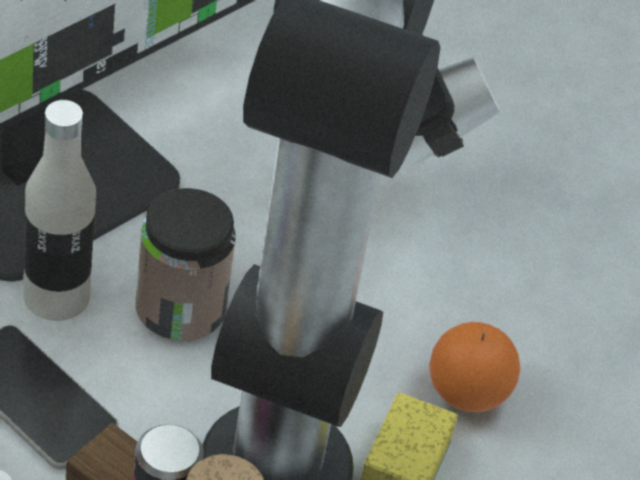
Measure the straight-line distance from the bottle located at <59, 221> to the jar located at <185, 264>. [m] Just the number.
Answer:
0.11
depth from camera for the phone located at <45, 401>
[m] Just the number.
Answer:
1.79
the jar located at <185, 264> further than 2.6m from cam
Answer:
No.
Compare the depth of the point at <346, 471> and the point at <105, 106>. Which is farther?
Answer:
point at <105, 106>
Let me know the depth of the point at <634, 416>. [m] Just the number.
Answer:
1.87
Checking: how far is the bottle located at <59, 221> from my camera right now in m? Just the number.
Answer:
1.77
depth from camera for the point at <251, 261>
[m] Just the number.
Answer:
1.94
